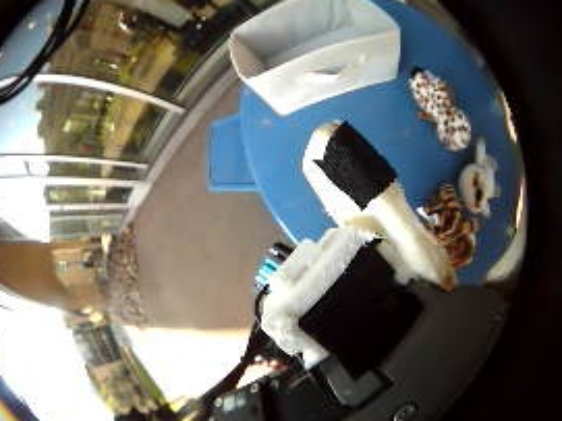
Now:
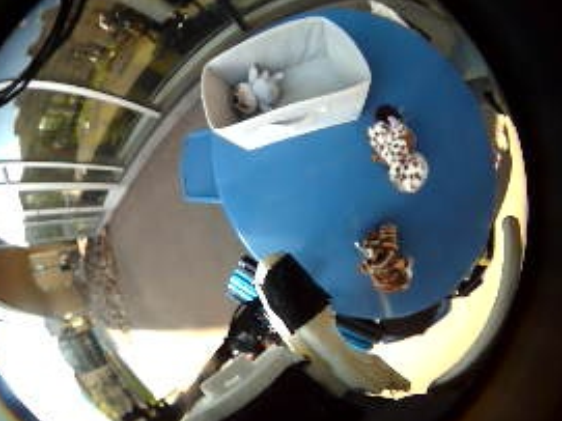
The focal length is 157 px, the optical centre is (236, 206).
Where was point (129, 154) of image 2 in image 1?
[154, 151]
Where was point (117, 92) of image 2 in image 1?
[142, 88]
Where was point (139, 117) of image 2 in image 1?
[164, 113]
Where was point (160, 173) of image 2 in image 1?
[185, 170]
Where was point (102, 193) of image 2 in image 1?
[127, 191]
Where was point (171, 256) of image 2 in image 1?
[193, 253]
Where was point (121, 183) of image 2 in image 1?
[145, 181]
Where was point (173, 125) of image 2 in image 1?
[196, 122]
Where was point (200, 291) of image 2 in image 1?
[221, 291]
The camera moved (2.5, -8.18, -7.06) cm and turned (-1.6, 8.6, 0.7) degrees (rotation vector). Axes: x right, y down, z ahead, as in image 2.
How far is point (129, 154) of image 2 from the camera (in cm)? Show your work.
Match in image 1: (154, 151)
Lens distortion: too large to triangulate
Depth by eye ≈ 183.4 cm
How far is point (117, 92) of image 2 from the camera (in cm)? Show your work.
Match in image 1: (142, 88)
Lens distortion: too large to triangulate
Depth by eye ≈ 106.0 cm
